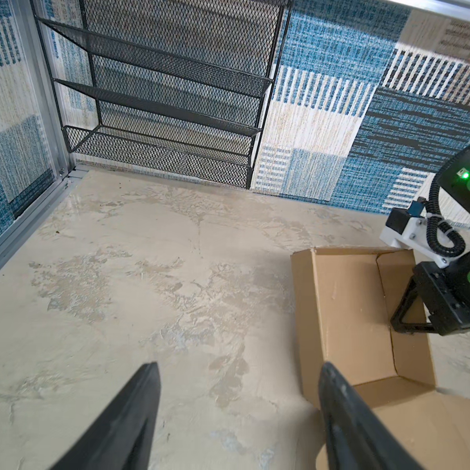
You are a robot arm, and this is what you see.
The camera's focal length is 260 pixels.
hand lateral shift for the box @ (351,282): right: 16.1 cm
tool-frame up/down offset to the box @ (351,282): down: 13.6 cm
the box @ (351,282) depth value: 35.8 cm
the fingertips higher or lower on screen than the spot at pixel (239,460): higher
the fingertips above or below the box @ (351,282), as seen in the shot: below
